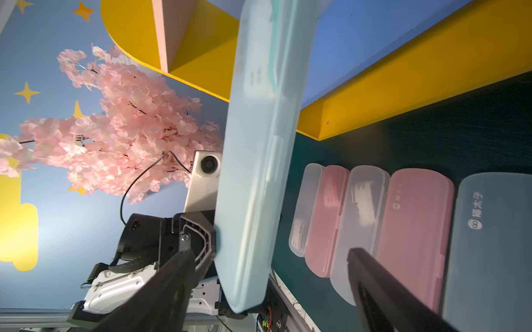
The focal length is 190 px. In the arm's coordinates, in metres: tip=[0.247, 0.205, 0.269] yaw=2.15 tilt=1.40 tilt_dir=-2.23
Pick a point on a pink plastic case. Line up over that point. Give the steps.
Pink plastic case: pixel (327, 203)
Where the gripper would land: (491, 300)
Gap right in the image ≈ -0.170 m
Gap up in the image ≈ 0.179 m
Image right, in the arm's axes = (cos(yaw), sin(yaw)) = (cos(2.15), sin(2.15)) = (-0.547, 0.837)
Image up, in the arm's axes = (-sin(yaw), cos(yaw)) = (-0.837, -0.547)
Move = gap right · image right + gap up · image up = -0.170 · (-0.547, 0.837) + 0.179 · (-0.837, -0.547) = (-0.057, -0.240) m
Target = tip + move = (0.247, 0.205) + (-0.057, -0.240) = (0.190, -0.035) m
Distance to move = √((-0.057)² + (-0.240)²) = 0.247 m
Lined up already (within 0.02 m)? 0.247 ≥ 0.02, so no
